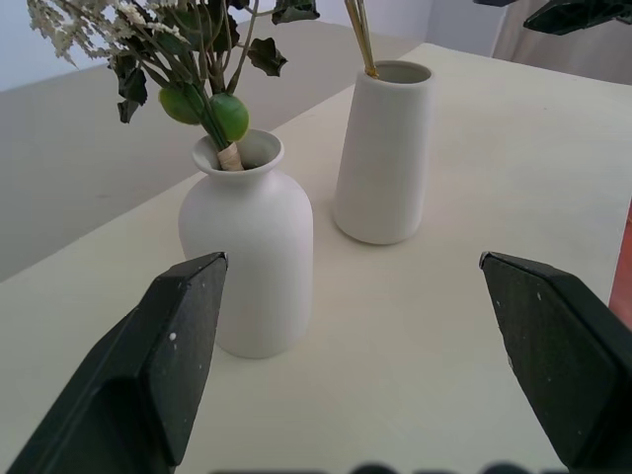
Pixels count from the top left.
[INFO] farther of the spot at pixel x=216, y=87 and the spot at pixel x=376, y=421: The spot at pixel x=376, y=421
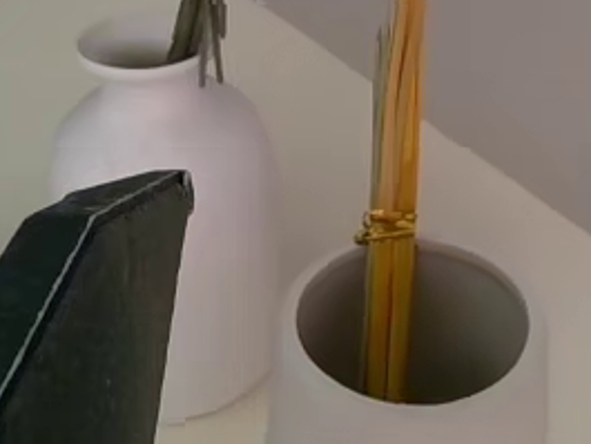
[INFO] farther of the spot at pixel x=536, y=384 and the spot at pixel x=30, y=253: The spot at pixel x=536, y=384
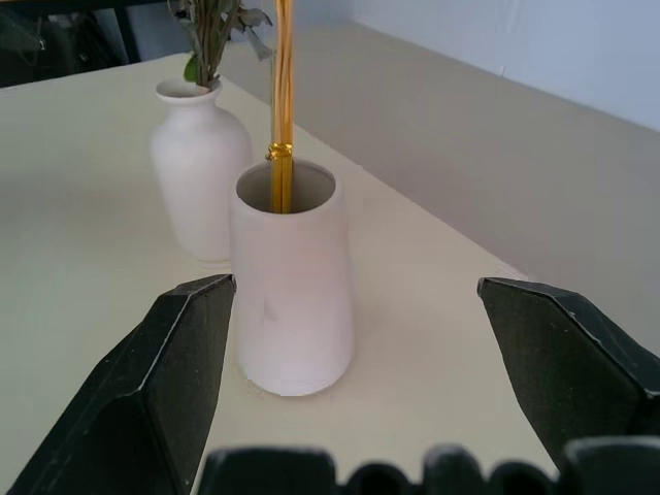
[INFO] farther of the spot at pixel x=389, y=146 and the spot at pixel x=398, y=321: The spot at pixel x=389, y=146
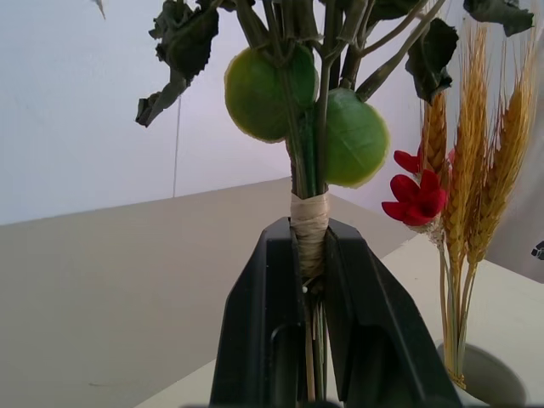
[INFO] farther of the spot at pixel x=506, y=195 and the spot at pixel x=363, y=277: The spot at pixel x=506, y=195
